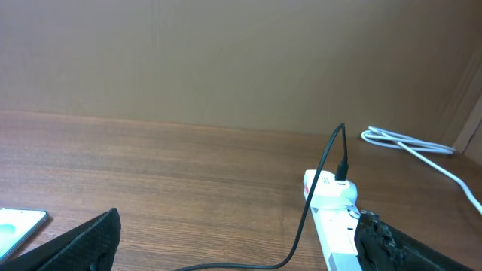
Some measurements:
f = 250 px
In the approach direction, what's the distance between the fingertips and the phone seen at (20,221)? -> Roughly 6 in ahead of the tips.
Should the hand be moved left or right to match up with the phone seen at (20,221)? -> Left, no doubt.
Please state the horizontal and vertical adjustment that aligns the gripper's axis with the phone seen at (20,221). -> It's 11 in left and 6 in down.
